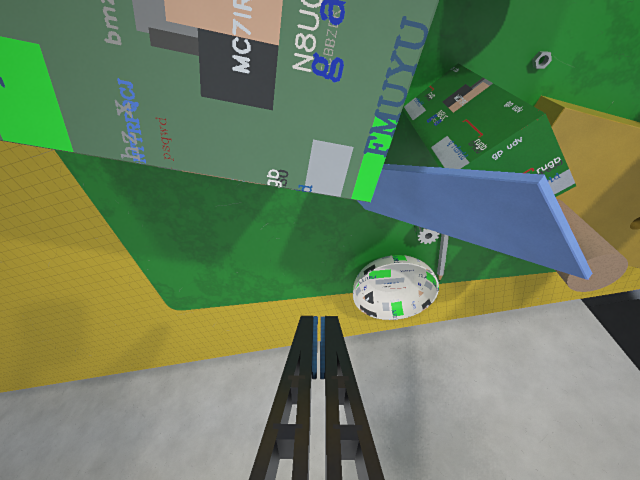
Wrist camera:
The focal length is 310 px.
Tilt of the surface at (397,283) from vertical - 90 deg
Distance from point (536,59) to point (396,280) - 0.230 m
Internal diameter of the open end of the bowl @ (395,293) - 0.087 m
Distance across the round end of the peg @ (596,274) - 0.036 m
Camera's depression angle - 51 deg
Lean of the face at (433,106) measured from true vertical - 0 deg
